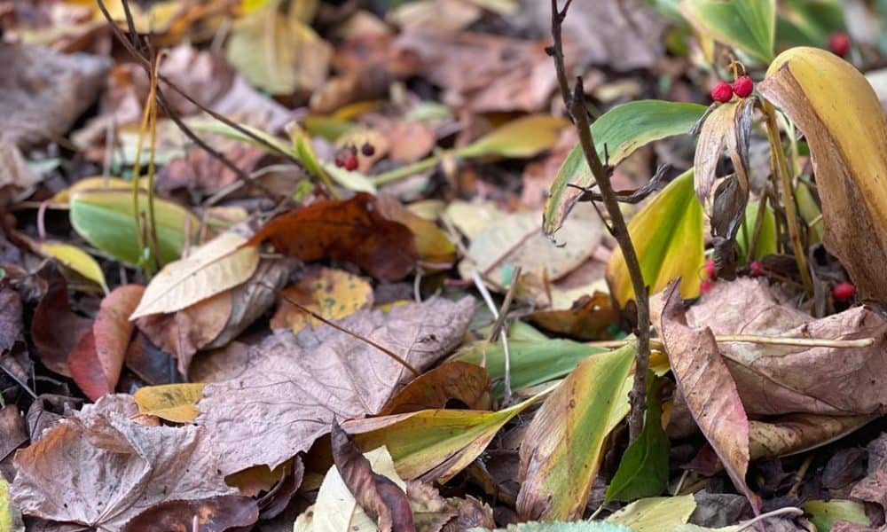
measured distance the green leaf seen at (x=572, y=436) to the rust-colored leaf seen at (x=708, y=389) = 52 millimeters
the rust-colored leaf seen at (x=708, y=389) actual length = 86 millimeters
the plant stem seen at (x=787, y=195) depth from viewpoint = 576 millimeters
